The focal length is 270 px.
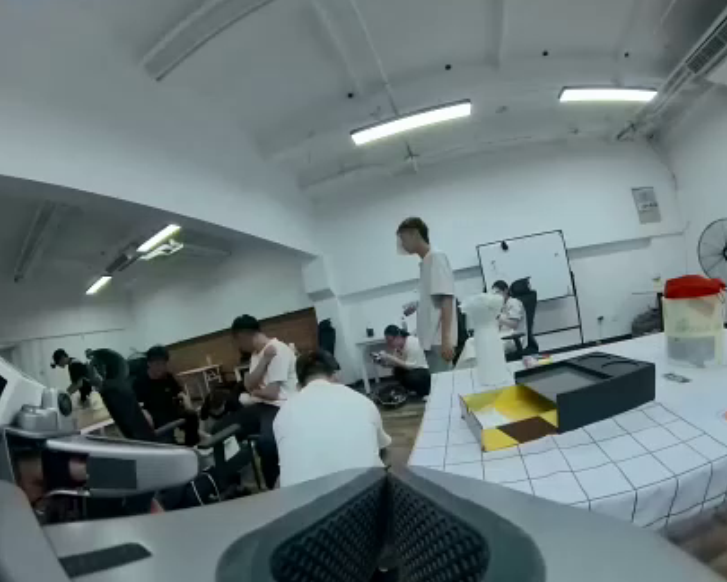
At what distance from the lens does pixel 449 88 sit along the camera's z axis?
2679 mm

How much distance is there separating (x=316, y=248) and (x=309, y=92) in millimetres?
2149

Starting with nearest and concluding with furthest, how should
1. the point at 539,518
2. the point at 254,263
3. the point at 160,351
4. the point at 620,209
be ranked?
1. the point at 539,518
2. the point at 160,351
3. the point at 620,209
4. the point at 254,263

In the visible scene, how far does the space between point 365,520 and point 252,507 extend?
0.134 ft

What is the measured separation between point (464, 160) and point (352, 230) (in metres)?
1.982

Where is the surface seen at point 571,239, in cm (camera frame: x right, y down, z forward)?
(285.1, -79.8, 314.2)

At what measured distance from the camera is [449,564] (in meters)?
0.048

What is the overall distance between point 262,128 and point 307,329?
2915 mm

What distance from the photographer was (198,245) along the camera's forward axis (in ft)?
13.837

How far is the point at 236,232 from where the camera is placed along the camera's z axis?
9.068ft

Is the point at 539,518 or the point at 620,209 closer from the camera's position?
the point at 539,518

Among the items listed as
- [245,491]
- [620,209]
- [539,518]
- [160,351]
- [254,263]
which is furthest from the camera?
[254,263]

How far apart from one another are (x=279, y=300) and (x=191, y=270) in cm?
208.9

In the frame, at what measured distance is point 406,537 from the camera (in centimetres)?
7.0

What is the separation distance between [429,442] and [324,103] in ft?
11.250

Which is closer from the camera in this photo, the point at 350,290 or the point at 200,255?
the point at 350,290

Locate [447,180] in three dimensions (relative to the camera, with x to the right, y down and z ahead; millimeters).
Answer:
(1208, -1654, 3793)

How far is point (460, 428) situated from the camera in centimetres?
52.2

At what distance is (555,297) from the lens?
123.03 inches

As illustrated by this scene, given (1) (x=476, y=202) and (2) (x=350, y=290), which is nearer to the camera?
(1) (x=476, y=202)

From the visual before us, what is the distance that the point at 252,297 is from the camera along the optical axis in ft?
14.996

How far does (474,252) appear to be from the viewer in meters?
3.603

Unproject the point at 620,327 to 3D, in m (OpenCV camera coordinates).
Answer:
(3.616, 0.408, 2.841)
